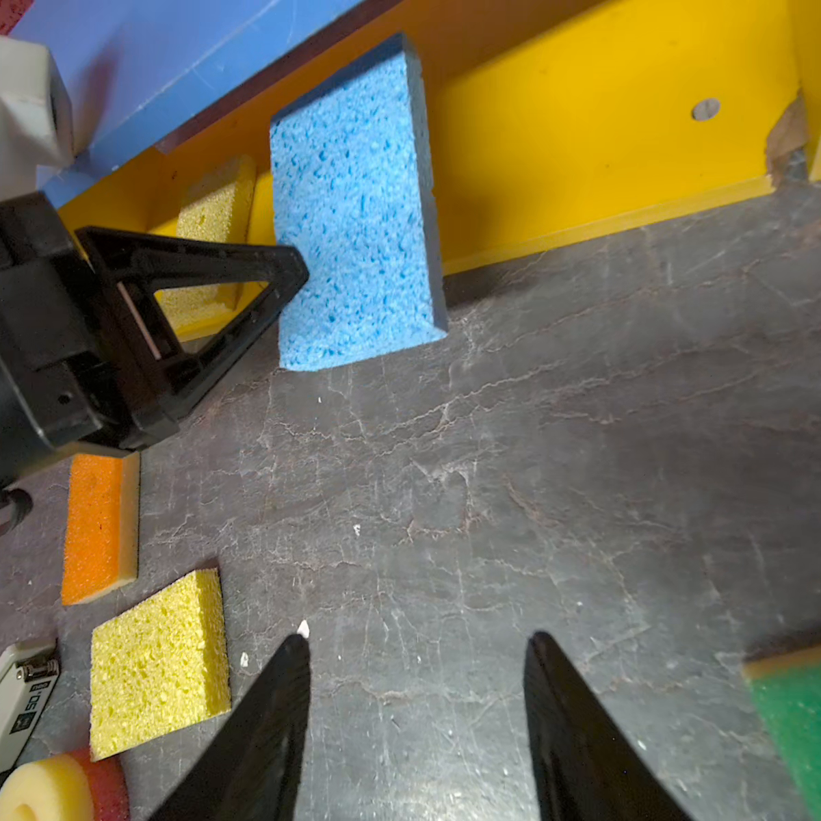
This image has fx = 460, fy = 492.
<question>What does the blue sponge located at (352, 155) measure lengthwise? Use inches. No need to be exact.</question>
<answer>4 in.</answer>
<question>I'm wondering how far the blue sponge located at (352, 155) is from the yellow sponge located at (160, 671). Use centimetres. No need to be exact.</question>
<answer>29 cm.</answer>
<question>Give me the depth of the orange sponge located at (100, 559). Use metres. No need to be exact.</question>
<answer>0.34 m.</answer>
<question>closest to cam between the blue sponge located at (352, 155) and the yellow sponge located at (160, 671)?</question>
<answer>The blue sponge.</answer>
